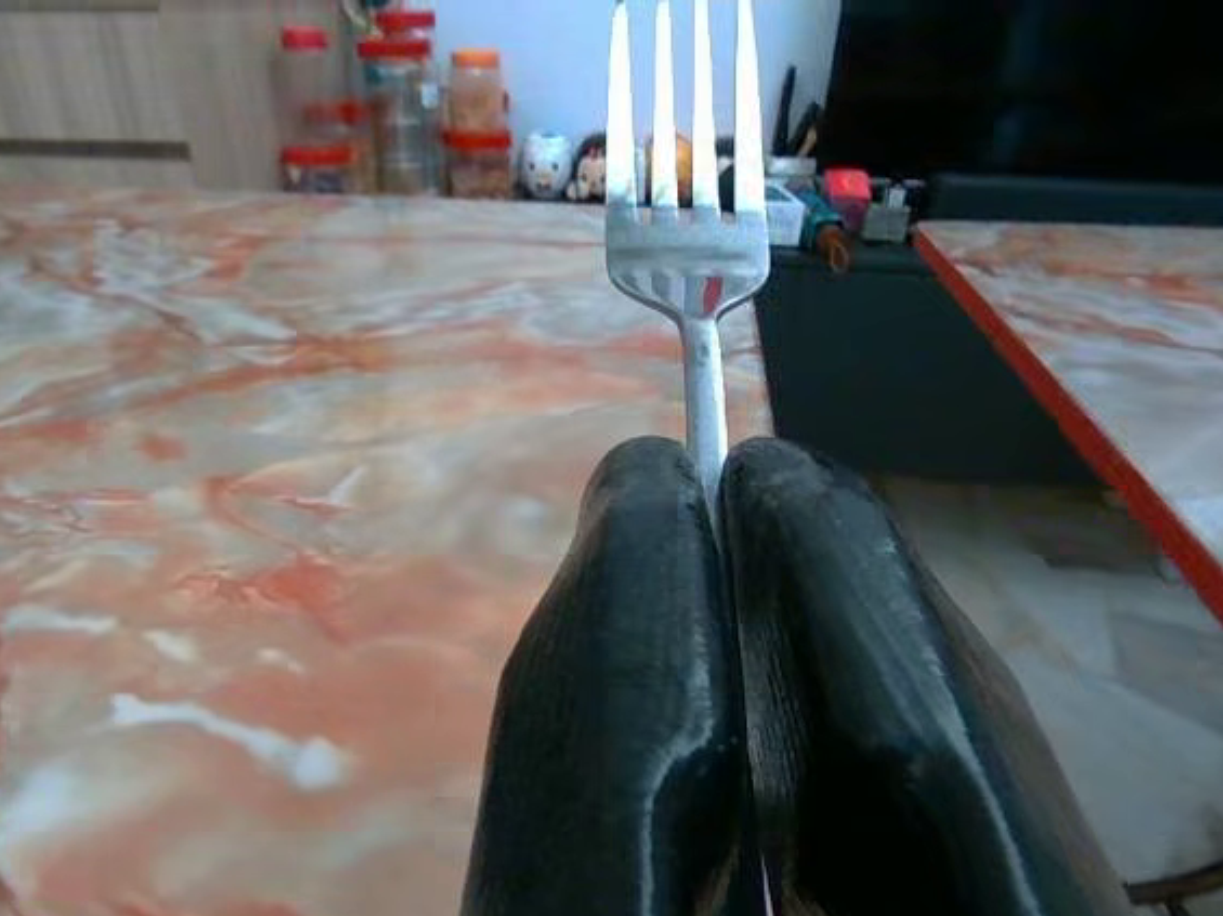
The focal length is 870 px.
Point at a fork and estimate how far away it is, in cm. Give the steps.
Location: (695, 260)
Edge pixels: (609, 268), (767, 268)
Size in pixels = 767 − 609 = 158 px
True size ≈ 2.5 cm
Depth = focal length × true size ÷ size in pixels = 870 × 2.5 ÷ 158 = 13.8 cm
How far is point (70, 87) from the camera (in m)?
1.058
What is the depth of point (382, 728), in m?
0.216
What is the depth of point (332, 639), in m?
0.245
